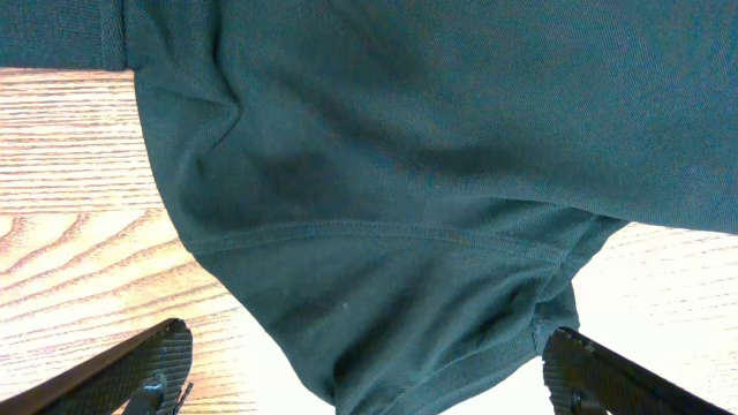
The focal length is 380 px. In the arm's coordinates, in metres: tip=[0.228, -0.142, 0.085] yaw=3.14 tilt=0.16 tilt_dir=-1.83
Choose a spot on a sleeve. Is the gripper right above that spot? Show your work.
Sleeve: at (381, 231)
Spot straight below the gripper: (361, 221)
Offset right in the picture ≈ 0.009 m
Offset up in the picture ≈ -0.005 m
Picture right, in the arm's axes = (cos(yaw), sin(yaw)) = (cos(3.14), sin(3.14)) = (-1.000, 0.002)
Picture up, in the arm's axes = (-sin(yaw), cos(yaw)) = (-0.002, -1.000)
Move = offset right × picture right + offset up × picture up = 0.009 × (-1.000, 0.002) + (-0.005) × (-0.002, -1.000) = (-0.009, 0.005) m
Target = tip + move = (0.228, -0.142) + (-0.009, 0.005) = (0.219, -0.137) m
Length of the move = √((-0.009)² + 0.005²) = 0.010 m
Lined up (within 0.02 m)? 0.010 < 0.02, so yes
